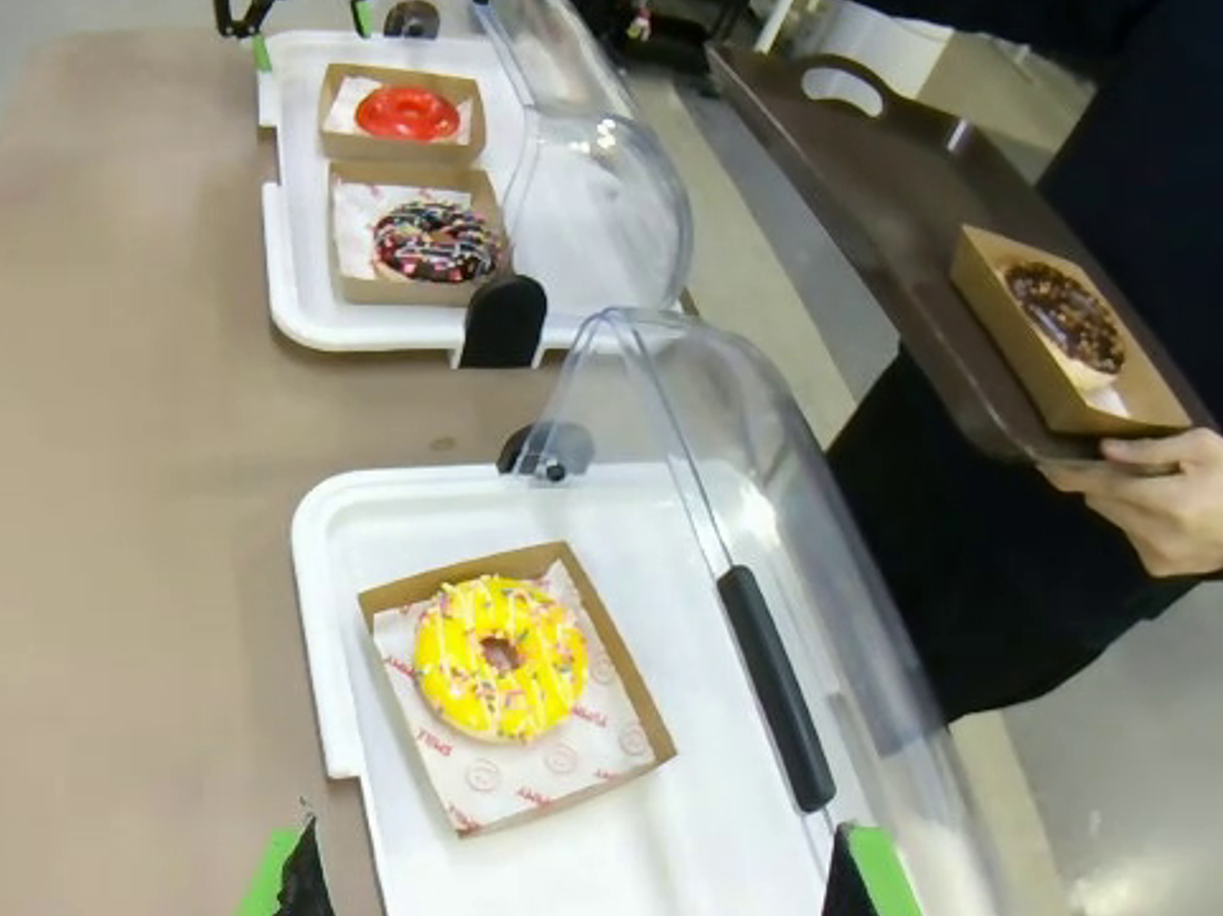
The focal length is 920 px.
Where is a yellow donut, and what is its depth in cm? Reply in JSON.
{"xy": [497, 647], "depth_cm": 48.5}
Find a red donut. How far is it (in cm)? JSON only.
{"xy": [400, 113], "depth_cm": 71.9}
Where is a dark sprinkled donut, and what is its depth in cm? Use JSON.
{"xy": [430, 240], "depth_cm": 62.4}
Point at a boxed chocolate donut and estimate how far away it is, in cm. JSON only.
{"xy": [1074, 354], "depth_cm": 39.6}
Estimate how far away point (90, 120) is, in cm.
67.1
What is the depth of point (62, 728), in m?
0.426
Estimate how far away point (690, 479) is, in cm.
37.7
